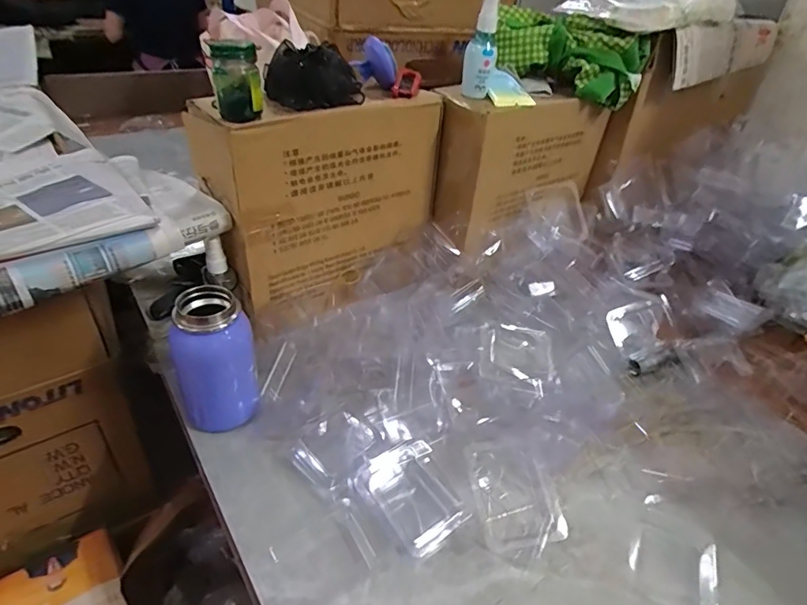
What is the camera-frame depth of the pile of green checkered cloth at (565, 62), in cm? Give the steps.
Edge pixels: (496, 30), (642, 76)
Physical size across the view ~ 21.1 cm
Size in the image = sqrt((642 - 496)**2 + (76 - 30)**2) = 153 px
Focal length ~ 490 px
Distance = focal length * physical size / size in the image = 490 * 21.1 / 153 = 67.6 cm
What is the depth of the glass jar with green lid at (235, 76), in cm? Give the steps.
Edge pixels: (229, 39), (243, 123)
Physical size across the view ~ 8.1 cm
Size in the image = sqrt((243 - 229)**2 + (123 - 39)**2) = 85 px
Distance = focal length * physical size / size in the image = 490 * 8.1 / 85 = 46.7 cm
